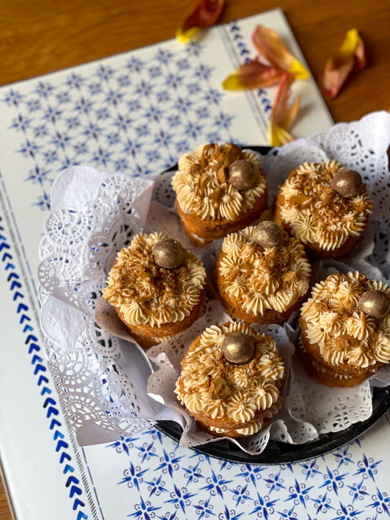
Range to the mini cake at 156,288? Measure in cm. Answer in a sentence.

It's 45.4 centimeters away.

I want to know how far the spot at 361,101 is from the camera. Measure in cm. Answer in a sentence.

I'd say 60.9 centimeters.

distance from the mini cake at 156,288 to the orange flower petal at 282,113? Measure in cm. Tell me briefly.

Straight line: 21.7 centimeters.

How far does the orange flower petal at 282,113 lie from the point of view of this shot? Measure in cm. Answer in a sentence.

It's about 59.6 centimeters away.

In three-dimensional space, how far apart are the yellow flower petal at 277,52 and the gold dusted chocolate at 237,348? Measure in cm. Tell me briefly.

Just about 28.9 centimeters.

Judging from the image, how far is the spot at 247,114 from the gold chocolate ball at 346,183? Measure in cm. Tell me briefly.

Roughly 15.5 centimeters in a straight line.

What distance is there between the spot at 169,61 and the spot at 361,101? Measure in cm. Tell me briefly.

Best guess: 16.1 centimeters.

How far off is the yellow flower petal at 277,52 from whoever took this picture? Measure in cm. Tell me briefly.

Roughly 61.2 centimeters.

